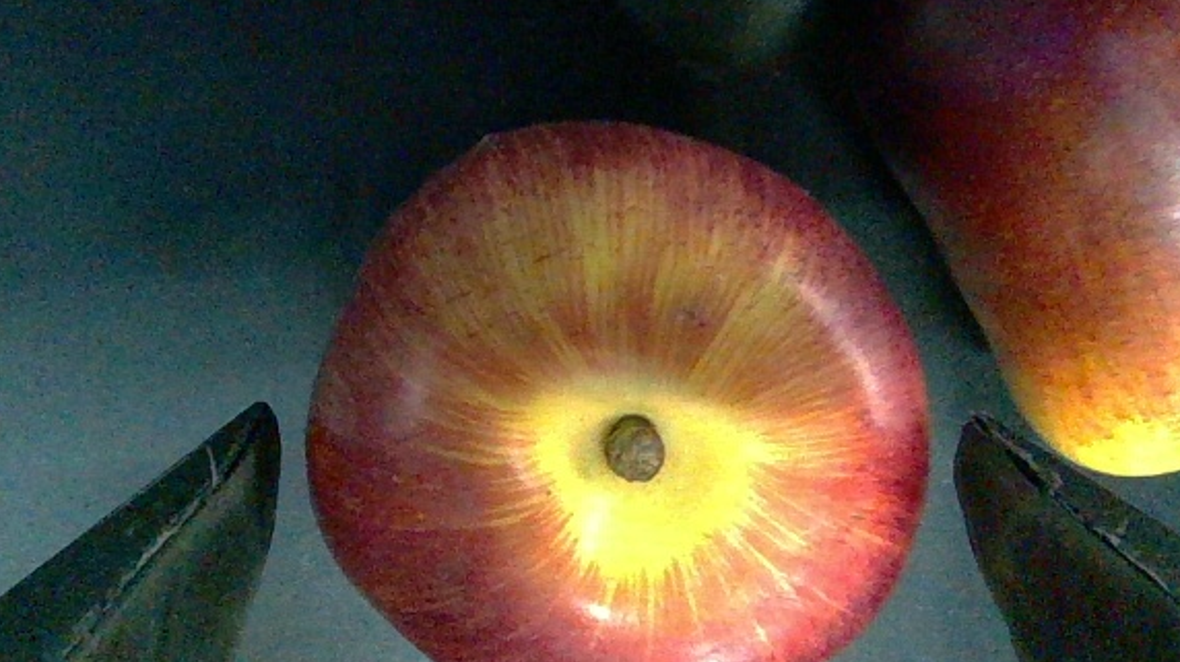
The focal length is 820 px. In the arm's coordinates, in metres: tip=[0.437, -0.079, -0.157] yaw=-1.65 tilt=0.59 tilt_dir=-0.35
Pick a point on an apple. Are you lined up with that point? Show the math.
Apple: pixel (619, 432)
Going straight down, the gripper lands at: (613, 439)
Gap right in the picture ≈ -0.002 m
Gap up in the picture ≈ 0.003 m
Picture right, in the arm's axes = (cos(yaw), sin(yaw)) = (cos(-1.65), sin(-1.65)) = (-0.079, -0.997)
Picture up, in the arm's axes = (-sin(yaw), cos(yaw)) = (0.997, -0.079)
Move = gap right × picture right + gap up × picture up = -0.002 × (-0.079, -0.997) + 0.003 × (0.997, -0.079) = (0.003, 0.002) m
New position = tip + move = (0.437, -0.079) + (0.003, 0.002) = (0.440, -0.077) m
Length of the move = √(0.003² + 0.002²) = 0.004 m
Lined up (within 0.02 m)? 0.004 < 0.02, so yes
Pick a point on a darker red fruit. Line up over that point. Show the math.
Darker red fruit: pixel (1044, 122)
Going straight down, the gripper lands at: (613, 439)
Gap right in the picture ≈ 0.058 m
Gap up in the picture ≈ 0.042 m
Picture right, in the arm's axes = (cos(yaw), sin(yaw)) = (cos(-1.65), sin(-1.65)) = (-0.079, -0.997)
Picture up, in the arm's axes = (-sin(yaw), cos(yaw)) = (0.997, -0.079)
Move = gap right × picture right + gap up × picture up = 0.058 × (-0.079, -0.997) + 0.042 × (0.997, -0.079) = (0.037, -0.061) m
New position = tip + move = (0.437, -0.079) + (0.037, -0.061) = (0.474, -0.140) m
Length of the move = √(0.037² + (-0.061)²) = 0.071 m
Lined up to begin with (within 0.02 m)? 0.071 ≥ 0.02, so no
